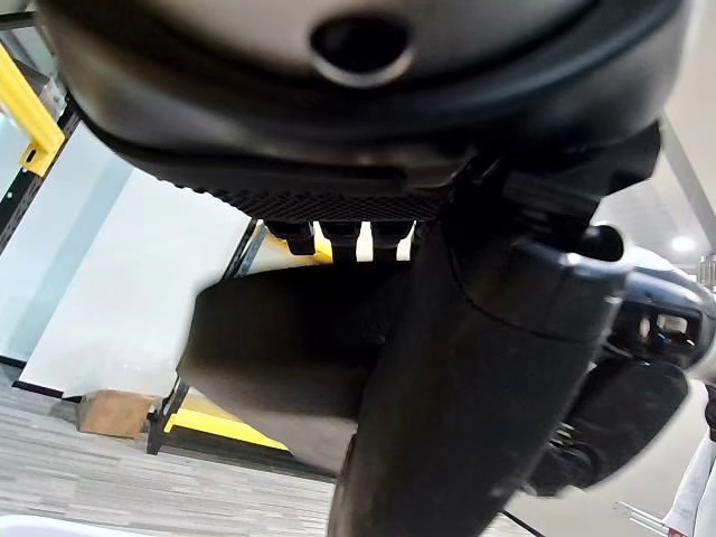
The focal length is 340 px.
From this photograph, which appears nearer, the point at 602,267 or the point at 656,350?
the point at 602,267

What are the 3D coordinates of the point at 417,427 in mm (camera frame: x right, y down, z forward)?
(11, 32, 77)

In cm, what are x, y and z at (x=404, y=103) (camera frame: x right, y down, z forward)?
(0.5, -2.9, 5.2)

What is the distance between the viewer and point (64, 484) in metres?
1.13

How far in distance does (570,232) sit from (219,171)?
0.215 ft

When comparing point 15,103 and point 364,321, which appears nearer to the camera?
point 364,321

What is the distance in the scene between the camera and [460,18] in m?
0.04

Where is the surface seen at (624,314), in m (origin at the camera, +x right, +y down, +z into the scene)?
(0.142, 0.015, 0.186)

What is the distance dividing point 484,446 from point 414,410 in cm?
1.6

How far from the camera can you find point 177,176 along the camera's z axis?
0.07 meters

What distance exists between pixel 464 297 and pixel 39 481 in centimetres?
162.5

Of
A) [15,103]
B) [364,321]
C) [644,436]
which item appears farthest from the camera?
[15,103]

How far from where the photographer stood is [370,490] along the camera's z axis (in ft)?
0.29

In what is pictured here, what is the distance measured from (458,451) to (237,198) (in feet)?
0.25

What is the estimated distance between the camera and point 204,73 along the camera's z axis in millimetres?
50

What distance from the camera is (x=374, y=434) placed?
0.293 feet

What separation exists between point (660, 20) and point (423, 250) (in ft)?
0.16

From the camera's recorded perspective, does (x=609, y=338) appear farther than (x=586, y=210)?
Yes

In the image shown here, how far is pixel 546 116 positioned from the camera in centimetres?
5.2

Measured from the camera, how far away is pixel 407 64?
0.158 feet

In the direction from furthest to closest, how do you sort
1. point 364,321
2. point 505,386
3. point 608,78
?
point 364,321, point 505,386, point 608,78

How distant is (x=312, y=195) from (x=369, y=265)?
0.05 meters

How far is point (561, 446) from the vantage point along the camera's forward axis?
0.18 metres
